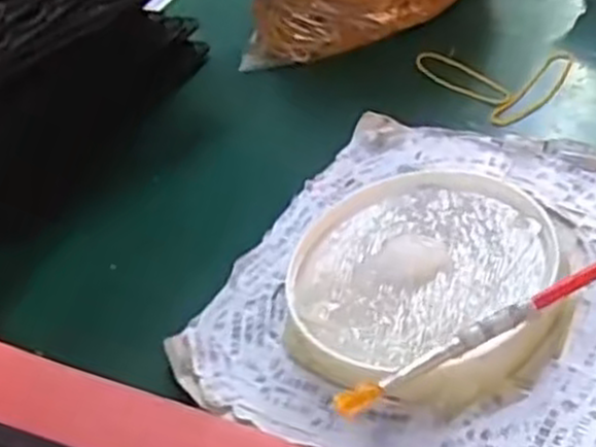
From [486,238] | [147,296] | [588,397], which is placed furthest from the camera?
[147,296]

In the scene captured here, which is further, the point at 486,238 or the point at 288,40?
the point at 288,40

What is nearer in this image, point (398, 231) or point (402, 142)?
point (398, 231)

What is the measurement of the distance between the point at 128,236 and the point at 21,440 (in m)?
0.233

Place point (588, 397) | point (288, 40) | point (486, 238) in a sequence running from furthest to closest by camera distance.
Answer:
point (288, 40) → point (486, 238) → point (588, 397)

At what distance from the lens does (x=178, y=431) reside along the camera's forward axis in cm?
32.8

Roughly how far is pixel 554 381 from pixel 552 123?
0.564 feet

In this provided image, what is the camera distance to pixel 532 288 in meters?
0.326

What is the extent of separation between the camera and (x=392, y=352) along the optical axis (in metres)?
0.321

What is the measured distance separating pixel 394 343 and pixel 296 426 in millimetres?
50

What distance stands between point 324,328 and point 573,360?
0.104 metres

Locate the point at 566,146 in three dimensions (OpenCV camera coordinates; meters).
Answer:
(0.139, -0.040, 0.399)

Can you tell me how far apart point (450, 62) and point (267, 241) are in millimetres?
177

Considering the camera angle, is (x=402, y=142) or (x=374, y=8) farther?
(x=374, y=8)

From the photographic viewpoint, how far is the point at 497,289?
33.2 centimetres

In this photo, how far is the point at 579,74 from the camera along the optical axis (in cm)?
45.2

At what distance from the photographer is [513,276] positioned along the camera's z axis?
334mm

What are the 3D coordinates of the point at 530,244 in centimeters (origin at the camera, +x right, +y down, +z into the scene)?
(10.2, 1.0, 34.4)

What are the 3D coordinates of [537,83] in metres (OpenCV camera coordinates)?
(0.140, -0.082, 0.453)

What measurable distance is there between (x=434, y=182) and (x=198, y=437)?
6.34 inches

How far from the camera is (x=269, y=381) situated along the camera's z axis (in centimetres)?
34.4

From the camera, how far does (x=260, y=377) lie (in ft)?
1.137

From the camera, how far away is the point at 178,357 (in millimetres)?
357
